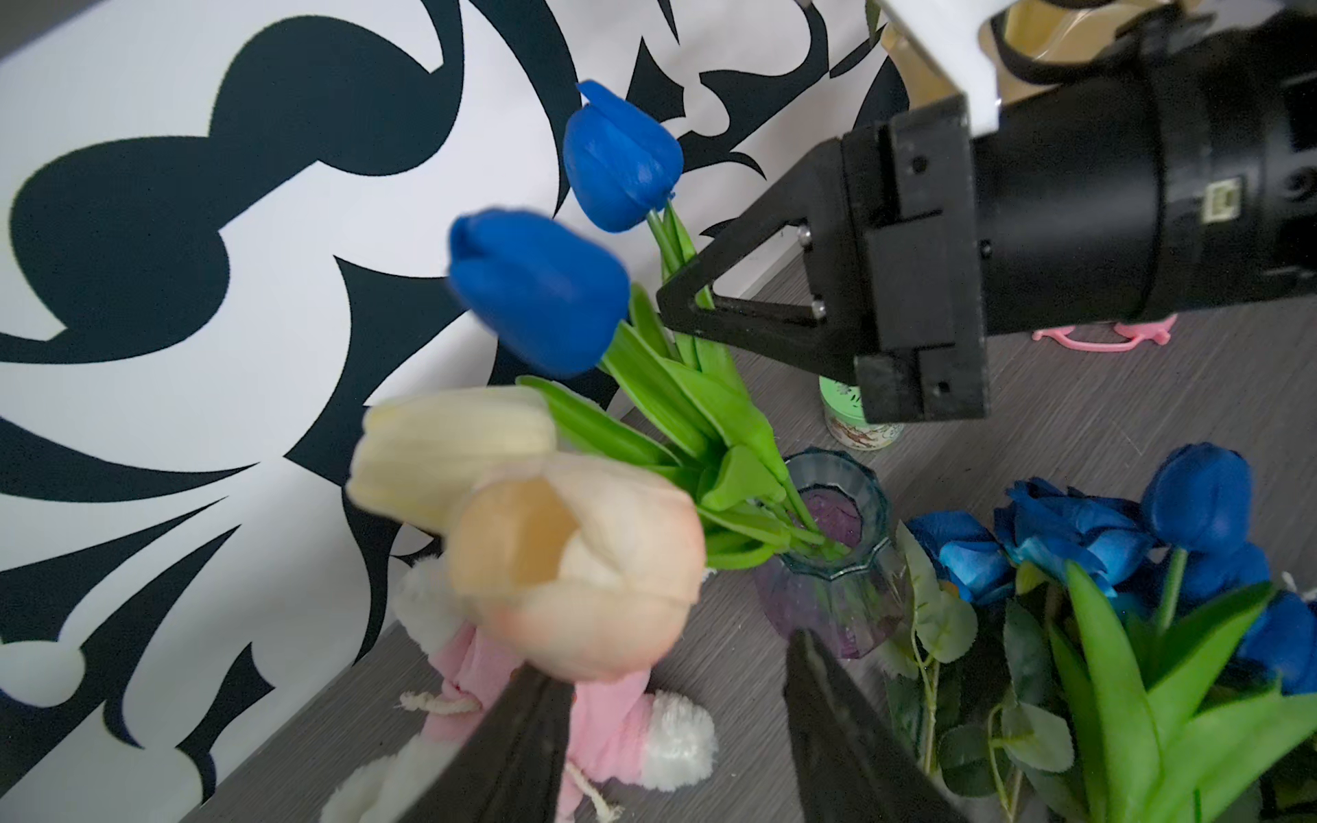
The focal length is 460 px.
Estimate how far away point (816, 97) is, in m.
0.462
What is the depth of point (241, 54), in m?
0.215
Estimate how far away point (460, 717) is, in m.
0.267
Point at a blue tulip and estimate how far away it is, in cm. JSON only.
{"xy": [624, 161], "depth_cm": 14.0}
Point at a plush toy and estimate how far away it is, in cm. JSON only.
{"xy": [642, 738], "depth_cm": 27.0}
